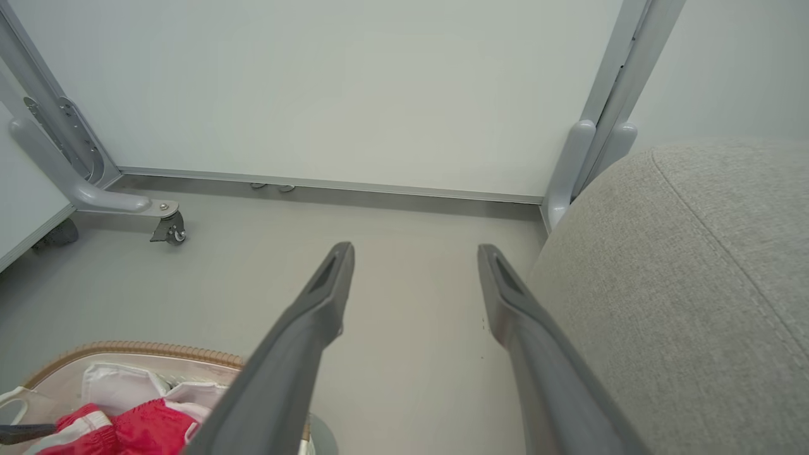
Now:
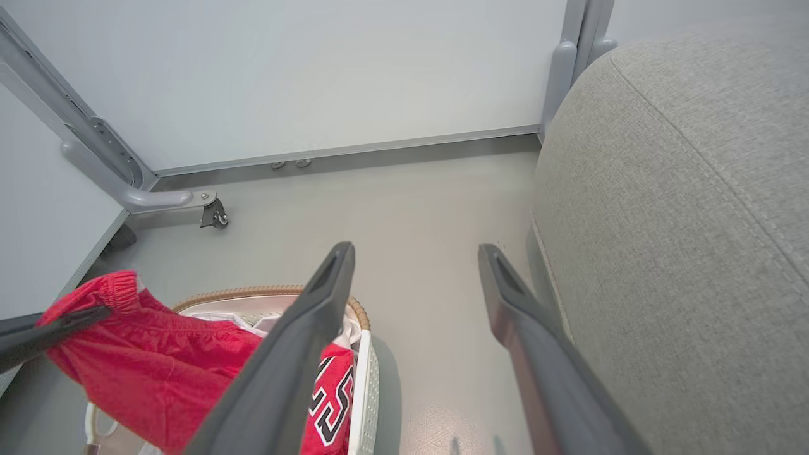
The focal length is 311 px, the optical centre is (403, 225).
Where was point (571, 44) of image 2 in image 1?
[591, 124]
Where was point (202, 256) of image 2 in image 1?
[144, 274]
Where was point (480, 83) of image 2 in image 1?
[489, 145]
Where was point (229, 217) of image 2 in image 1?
[188, 233]
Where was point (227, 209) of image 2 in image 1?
[187, 224]
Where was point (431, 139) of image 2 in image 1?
[428, 192]
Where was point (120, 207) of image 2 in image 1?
[66, 201]
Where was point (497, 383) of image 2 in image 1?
out of view
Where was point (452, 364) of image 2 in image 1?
out of view
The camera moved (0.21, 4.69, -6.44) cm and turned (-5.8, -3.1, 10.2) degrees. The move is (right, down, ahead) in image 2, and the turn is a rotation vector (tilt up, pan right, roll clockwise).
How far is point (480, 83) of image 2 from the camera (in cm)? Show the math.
In image 1: (489, 145)
Lens distortion: small
With the camera's turn undone = (489, 145) rotated by (5.8, 3.1, -10.2) degrees = (491, 93)
Disparity in x = 491 − 480 = 11 px
Pixels from centre = 491 − 403 = 88 px
Depth = (focal length × move right − pixels from centre × move ahead) ÷ disparity = (311 × 0.21 − 88 × (-6.44)) ÷ 11 = (65.31 − (-566.72)) ÷ 11 = 632.03 ÷ 11 = 57.5 cm
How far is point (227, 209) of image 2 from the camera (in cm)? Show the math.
In image 1: (187, 224)
Lens distortion: small
With the camera's turn undone = (187, 224) rotated by (5.8, 3.1, -10.2) degrees = (211, 229)
Disparity in y = 229 − 209 = 20 px
Pixels from centre = 229 − 225 = 4 px
Depth = (focal length × move down − pixels from centre × move ahead) ÷ disparity = (311 × 4.69 − 4 × (-6.44)) ÷ 20 = (1458.59 − (-25.76)) ÷ 20 = 1484.35 ÷ 20 = 74.2 cm
